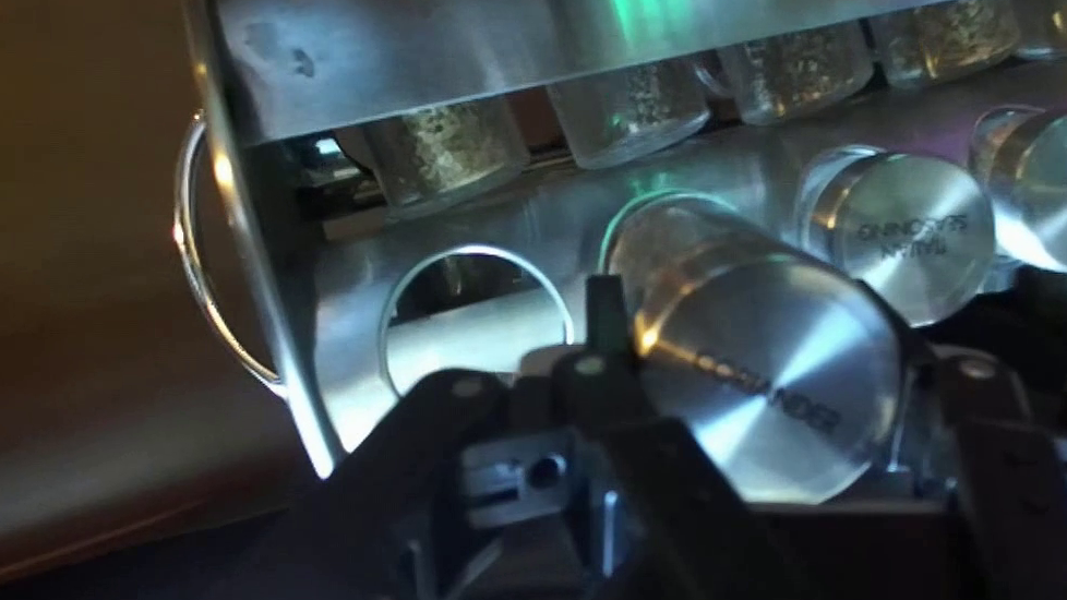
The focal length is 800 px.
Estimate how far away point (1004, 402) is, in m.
0.115
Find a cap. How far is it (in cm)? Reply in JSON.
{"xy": [1066, 166], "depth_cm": 21.4}
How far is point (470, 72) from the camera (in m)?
0.201
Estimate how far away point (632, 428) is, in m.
0.102
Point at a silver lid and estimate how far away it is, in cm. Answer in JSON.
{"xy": [896, 212], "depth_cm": 20.1}
